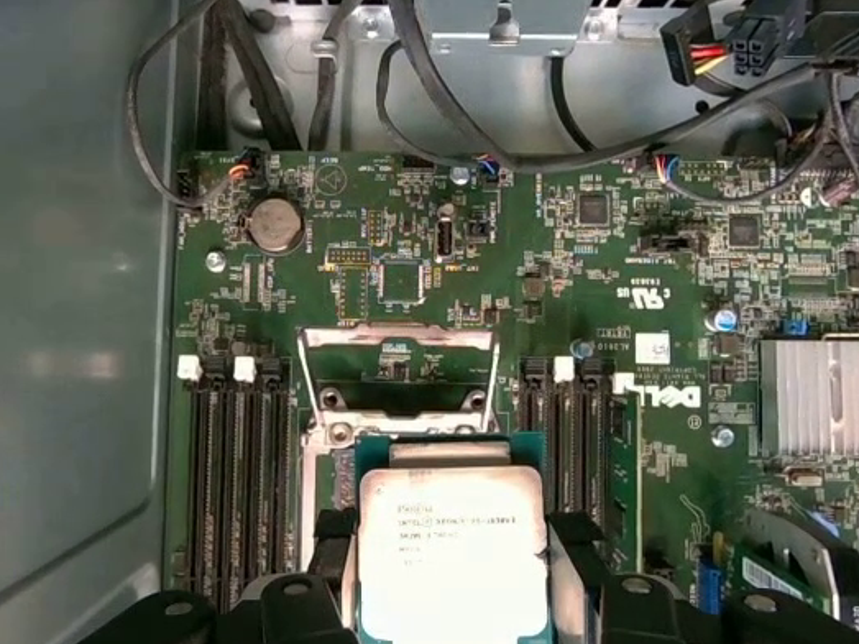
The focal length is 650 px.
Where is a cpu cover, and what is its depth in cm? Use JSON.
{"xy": [393, 368], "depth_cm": 24.9}
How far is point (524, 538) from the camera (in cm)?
14.4
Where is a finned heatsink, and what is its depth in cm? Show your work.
Pixel: (825, 396)
Endpoints: (828, 340), (828, 454)
Size in the image = 454 - 340 = 114 px
Physical size ≈ 4.1 cm
Depth = focal length · physical size / size in the image = 650 · 4.1 / 114 = 23.4 cm
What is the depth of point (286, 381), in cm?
24.9
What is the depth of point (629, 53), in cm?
27.1
